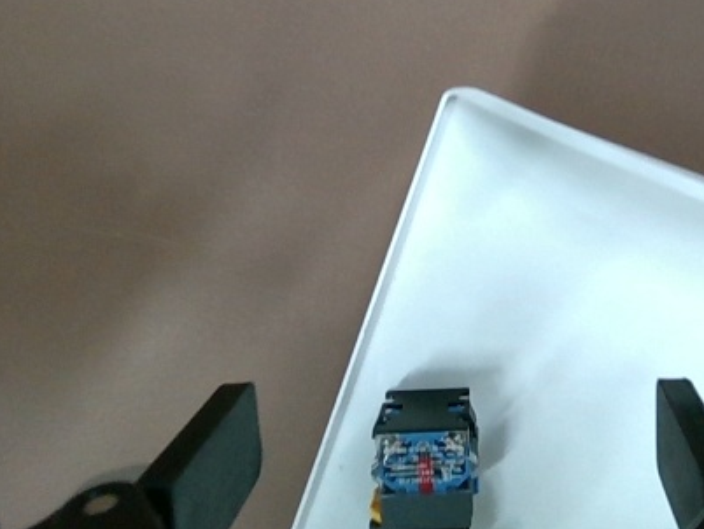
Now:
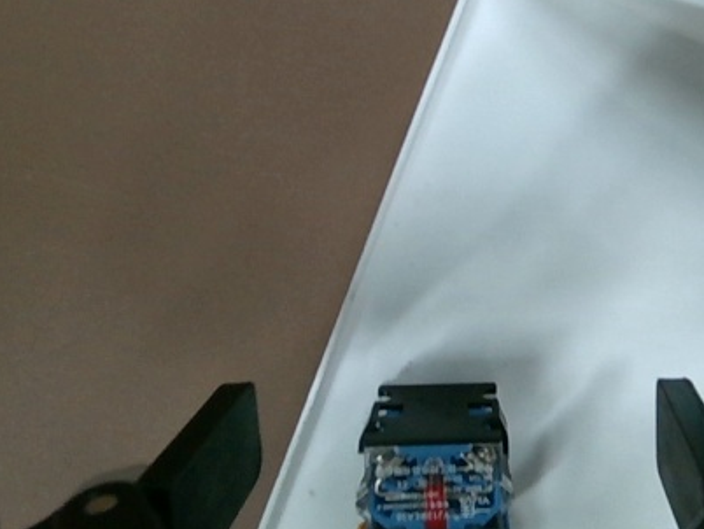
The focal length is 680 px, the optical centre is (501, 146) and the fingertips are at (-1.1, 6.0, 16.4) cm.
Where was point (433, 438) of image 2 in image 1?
[423, 428]
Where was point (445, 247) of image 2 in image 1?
[431, 295]
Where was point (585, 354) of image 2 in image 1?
[533, 366]
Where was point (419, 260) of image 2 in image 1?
[412, 304]
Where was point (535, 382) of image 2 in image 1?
[498, 386]
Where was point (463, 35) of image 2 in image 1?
[437, 146]
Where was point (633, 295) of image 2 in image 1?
[565, 322]
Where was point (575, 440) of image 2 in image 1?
[528, 426]
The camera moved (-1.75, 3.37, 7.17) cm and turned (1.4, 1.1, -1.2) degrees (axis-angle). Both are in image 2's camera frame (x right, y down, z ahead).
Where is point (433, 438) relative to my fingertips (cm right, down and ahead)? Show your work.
Match in image 1: (423, 428)
Lens distortion: small
With the camera's turn undone = (423, 428) rotated by (-1.4, -1.1, 1.2) degrees = (403, 447)
Disparity in x = 403 - 433 = -30 px
Pixels from centre = 403 - 501 = -98 px
Depth = (focal length · move right - pixels from centre · move ahead) / disparity = (680 · (-1.75) - (-98) · 7.17) / (-30) = (-1190 - (-702.66)) / (-30) = -487.34 / (-30) = 16.2 cm
Right of the camera = (x - centre x) · depth / focal length = (433 - 501) · 16.2 / 680 = -1.6 cm
Down from the camera = (y - centre y) · depth / focal length = (438 - 146) · 16.2 / 680 = 7.0 cm
From the fingertips = (right, down, depth) - fingertips = (-1.6, 7.0, 16.2) - (-1.1, 6.0, 16.4) = (-0.5, 1.0, -0.2) cm
Between the fingers? maybe
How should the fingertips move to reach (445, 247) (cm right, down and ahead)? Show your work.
Match in image 1: (431, 295)
Lens distortion: small
With the camera's turn undone = (431, 295) rotated by (-1.4, -1.1, 1.2) degrees = (414, 311)
Disparity in y = 311 - 247 = 64 px
Pixels from centre = 311 - 146 = 165 px
Depth = (focal length · move down - pixels from centre · move ahead) / disparity = (680 · 3.37 - 165 · 7.17) / 64 = (2291.6 - 1183.05) / 64 = 1108.55 / 64 = 17.3 cm
Right of the camera = (x - centre x) · depth / focal length = (445 - 501) · 17.3 / 680 = -1.4 cm
Down from the camera = (y - centre y) · depth / focal length = (247 - 146) · 17.3 / 680 = 2.6 cm
From the fingertips = (right, down, depth) - fingertips = (-1.4, 2.6, 17.3) - (-1.1, 6.0, 16.4) = (-0.3, -3.4, 0.9) cm
Between the fingers? no
